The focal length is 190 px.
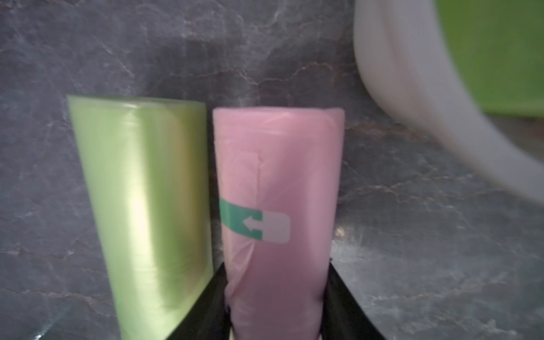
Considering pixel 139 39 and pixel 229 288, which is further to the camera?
pixel 139 39

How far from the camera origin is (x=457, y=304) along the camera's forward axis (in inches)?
4.48

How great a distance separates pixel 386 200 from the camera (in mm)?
103

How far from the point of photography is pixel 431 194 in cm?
10.0

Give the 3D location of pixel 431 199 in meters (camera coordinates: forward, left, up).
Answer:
(0.100, -0.084, -0.016)

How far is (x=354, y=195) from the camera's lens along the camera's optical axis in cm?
10.4

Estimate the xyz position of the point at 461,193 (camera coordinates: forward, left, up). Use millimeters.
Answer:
(98, -97, -13)

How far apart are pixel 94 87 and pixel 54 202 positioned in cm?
8.5

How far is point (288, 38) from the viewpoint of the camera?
0.295 feet

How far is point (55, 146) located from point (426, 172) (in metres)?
0.217

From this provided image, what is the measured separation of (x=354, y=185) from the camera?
103 millimetres

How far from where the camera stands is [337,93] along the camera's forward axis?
0.093 m

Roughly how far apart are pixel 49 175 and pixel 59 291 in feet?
0.314

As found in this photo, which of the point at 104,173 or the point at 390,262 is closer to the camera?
the point at 104,173

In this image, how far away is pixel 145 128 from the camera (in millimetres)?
72

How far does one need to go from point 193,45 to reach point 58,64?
8.1cm

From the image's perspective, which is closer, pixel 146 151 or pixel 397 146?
pixel 146 151

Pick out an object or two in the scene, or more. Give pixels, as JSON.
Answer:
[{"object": "pink roll", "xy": [279, 182]}, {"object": "green roll", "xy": [144, 206]}]
